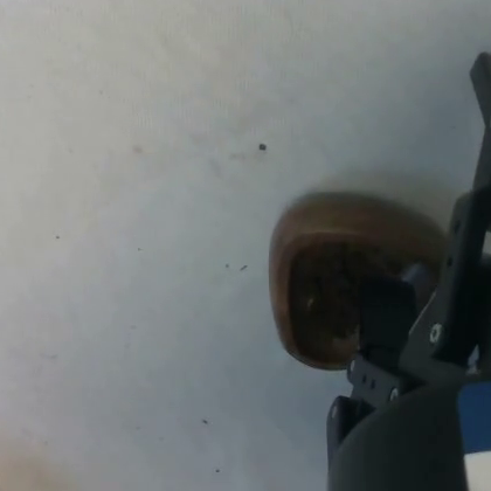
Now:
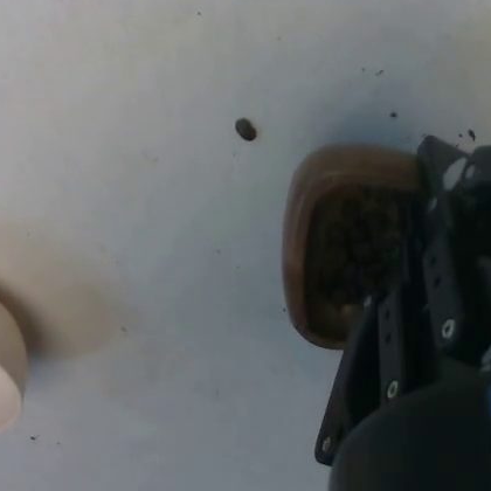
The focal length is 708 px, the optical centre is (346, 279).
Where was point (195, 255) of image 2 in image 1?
[117, 431]
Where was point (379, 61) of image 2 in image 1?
[241, 260]
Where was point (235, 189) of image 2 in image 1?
[138, 375]
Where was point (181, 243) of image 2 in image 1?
[101, 423]
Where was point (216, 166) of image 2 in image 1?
[114, 358]
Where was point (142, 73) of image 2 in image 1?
[21, 290]
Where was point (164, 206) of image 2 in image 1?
[75, 394]
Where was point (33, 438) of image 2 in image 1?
out of view
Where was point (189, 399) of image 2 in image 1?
out of view
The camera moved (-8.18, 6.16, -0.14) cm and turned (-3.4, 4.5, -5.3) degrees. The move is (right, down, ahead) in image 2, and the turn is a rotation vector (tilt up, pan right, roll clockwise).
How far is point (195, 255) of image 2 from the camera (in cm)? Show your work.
In image 1: (117, 431)
Lens distortion: small
Without the rotation = (117, 431) rotated by (3.4, -4.5, 5.3) degrees = (45, 367)
Parallax in x = 45 - 195 = -150 px
Pixels from centre = 45 - 346 = -301 px
Depth = (focal length × move right - pixels from centre × move ahead) / parallax = (708 × (-8.18) - (-301) × (-0.14)) / (-150) = (-5791.44 - 42.14) / (-150) = -5833.58 / (-150) = 38.9 cm
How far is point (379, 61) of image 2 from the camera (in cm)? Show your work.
In image 1: (241, 260)
Lens distortion: small
Without the rotation = (241, 260) rotated by (3.4, -4.5, 5.3) degrees = (187, 205)
Parallax in x = 187 - 379 = -192 px
Pixels from centre = 187 - 346 = -159 px
Depth = (focal length × move right - pixels from centre × move ahead) / parallax = (708 × (-8.18) - (-159) × (-0.14)) / (-192) = (-5791.44 - 22.26) / (-192) = -5813.7 / (-192) = 30.3 cm
